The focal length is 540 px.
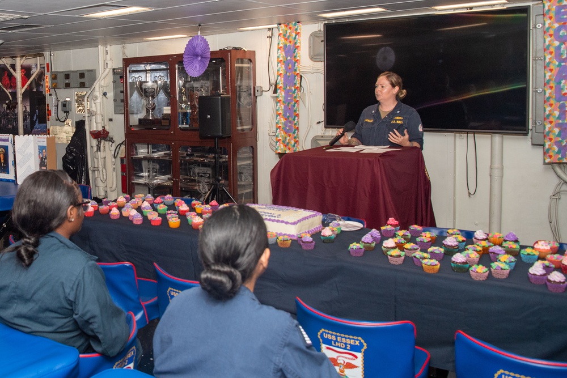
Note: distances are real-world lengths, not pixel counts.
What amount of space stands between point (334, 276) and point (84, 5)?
3.42m

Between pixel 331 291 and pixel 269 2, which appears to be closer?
pixel 331 291

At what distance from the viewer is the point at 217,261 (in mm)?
1322

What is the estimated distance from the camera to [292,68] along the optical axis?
605cm

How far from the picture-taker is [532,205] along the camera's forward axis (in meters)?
5.00

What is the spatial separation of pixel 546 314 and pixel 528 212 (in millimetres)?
3263

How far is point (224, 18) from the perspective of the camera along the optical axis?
5523mm

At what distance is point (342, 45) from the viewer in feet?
18.6

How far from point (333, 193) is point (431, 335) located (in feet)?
6.68

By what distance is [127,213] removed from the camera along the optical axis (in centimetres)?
354

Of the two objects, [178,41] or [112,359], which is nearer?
[112,359]

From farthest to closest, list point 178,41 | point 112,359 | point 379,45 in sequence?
1. point 178,41
2. point 379,45
3. point 112,359

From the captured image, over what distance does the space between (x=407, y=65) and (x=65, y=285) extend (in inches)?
166

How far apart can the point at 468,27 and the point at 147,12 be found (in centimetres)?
292

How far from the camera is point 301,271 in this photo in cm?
262

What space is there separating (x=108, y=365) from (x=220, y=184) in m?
4.17

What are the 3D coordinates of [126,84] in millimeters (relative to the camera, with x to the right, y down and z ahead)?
(-2063, -1376, 7125)

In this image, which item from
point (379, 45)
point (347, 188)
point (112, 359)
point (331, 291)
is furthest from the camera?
point (379, 45)

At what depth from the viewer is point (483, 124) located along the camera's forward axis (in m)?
4.91

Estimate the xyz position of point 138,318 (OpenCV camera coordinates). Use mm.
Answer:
(-720, 643, 2691)

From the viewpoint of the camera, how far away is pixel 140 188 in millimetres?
7578

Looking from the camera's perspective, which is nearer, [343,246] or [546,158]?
[343,246]

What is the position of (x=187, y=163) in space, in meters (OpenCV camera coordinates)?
(-1.21, -0.32, 6.89)
